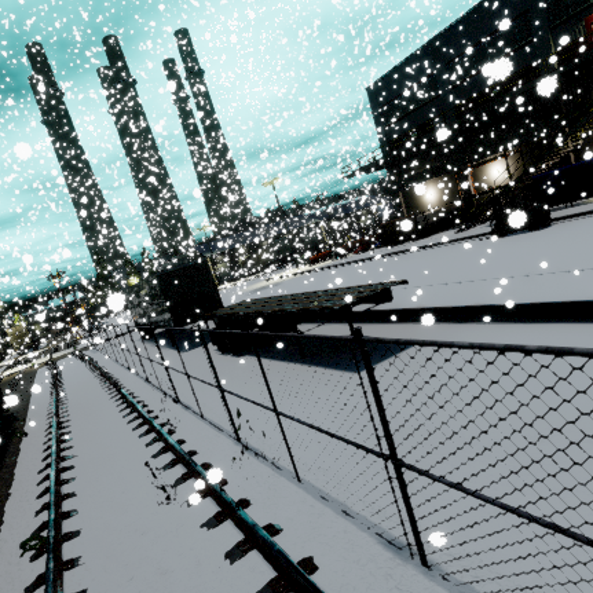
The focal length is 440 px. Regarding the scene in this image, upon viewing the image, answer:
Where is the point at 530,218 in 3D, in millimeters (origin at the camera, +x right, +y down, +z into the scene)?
(11292, -3634, 23178)

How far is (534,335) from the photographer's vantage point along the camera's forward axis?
9.43m

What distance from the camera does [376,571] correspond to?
3573 mm

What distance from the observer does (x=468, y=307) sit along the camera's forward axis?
1153 centimetres

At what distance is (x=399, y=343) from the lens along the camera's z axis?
2.95 meters

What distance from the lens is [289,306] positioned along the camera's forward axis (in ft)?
42.6

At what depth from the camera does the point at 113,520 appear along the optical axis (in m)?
5.61

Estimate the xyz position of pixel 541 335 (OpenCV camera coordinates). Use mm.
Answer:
(4894, 844, 9324)

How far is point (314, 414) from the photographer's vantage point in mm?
7844

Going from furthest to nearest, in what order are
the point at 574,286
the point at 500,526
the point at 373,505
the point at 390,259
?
the point at 390,259 > the point at 574,286 > the point at 373,505 > the point at 500,526

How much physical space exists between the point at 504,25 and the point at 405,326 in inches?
285

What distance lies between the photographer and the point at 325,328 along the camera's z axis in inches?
648

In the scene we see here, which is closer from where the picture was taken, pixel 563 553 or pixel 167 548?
pixel 563 553

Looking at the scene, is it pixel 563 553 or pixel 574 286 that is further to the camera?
pixel 574 286

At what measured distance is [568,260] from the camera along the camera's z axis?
47.3 feet

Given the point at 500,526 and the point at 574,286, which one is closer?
the point at 500,526

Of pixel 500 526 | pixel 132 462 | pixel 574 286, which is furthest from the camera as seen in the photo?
pixel 574 286

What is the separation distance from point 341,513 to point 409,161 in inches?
1748

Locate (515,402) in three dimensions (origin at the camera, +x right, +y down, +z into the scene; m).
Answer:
(3.26, 1.63, 6.79)

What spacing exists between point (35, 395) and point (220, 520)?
1869 centimetres

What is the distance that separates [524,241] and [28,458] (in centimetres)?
2095

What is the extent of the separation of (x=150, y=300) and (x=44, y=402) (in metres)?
8.82

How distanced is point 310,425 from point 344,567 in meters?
1.36
